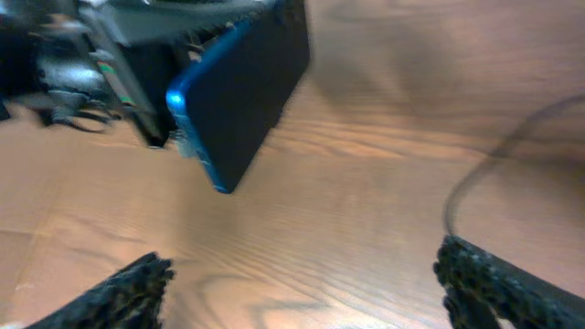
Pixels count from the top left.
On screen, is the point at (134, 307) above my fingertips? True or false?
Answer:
False.
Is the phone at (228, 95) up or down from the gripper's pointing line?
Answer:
Move up.
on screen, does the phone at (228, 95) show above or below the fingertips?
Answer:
In the image, the phone at (228, 95) is above the fingertips.
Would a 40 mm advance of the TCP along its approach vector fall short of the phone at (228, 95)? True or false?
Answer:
true
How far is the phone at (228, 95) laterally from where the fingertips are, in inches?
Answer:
I'd say 1.3 in left.
